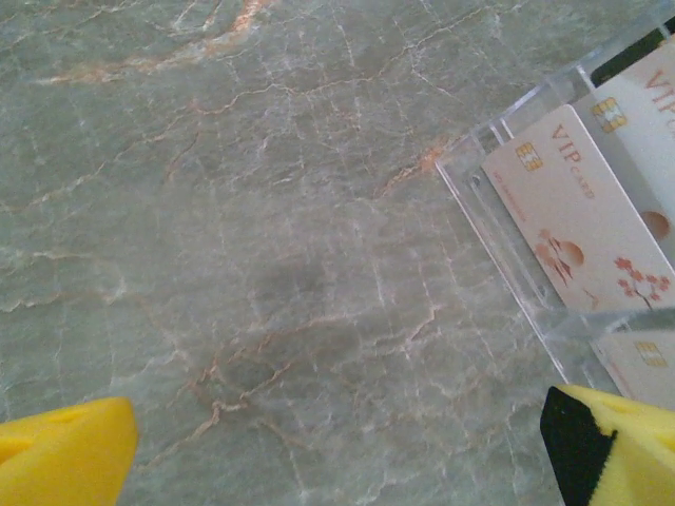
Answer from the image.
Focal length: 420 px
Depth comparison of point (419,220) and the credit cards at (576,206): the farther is point (419,220).
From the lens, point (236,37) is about 8 inches away.
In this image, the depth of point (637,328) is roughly 7 inches.
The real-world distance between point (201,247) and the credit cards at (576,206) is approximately 6 inches.
